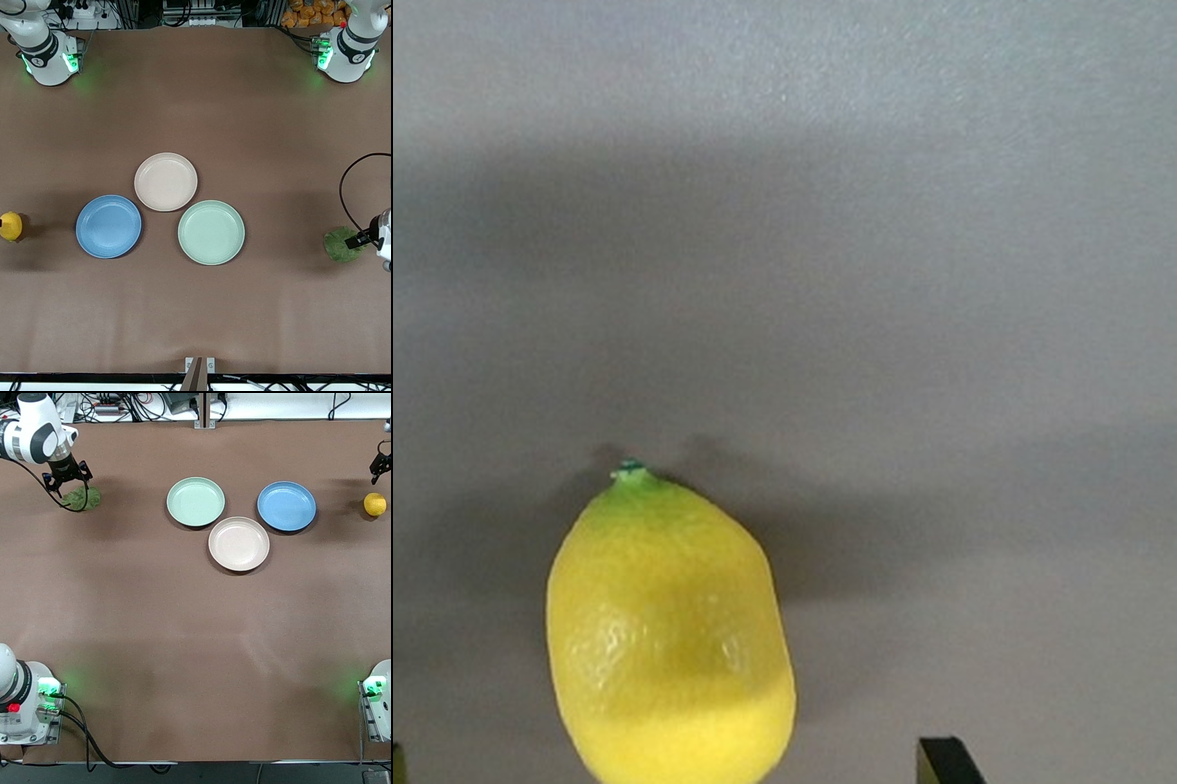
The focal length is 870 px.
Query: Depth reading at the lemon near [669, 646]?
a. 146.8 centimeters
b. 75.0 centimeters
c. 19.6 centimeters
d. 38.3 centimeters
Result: c
